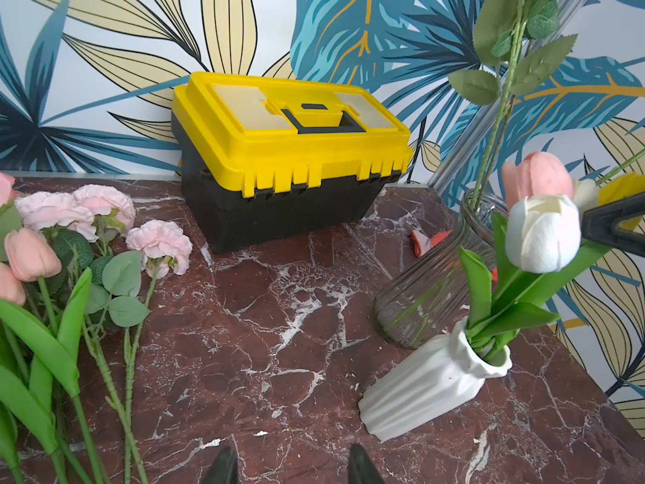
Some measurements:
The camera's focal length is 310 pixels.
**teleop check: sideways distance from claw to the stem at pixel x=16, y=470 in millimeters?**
221 mm to the left, more or less.

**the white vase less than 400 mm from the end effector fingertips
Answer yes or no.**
yes

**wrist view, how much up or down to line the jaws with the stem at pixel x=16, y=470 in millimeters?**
154 mm down in the wrist view.

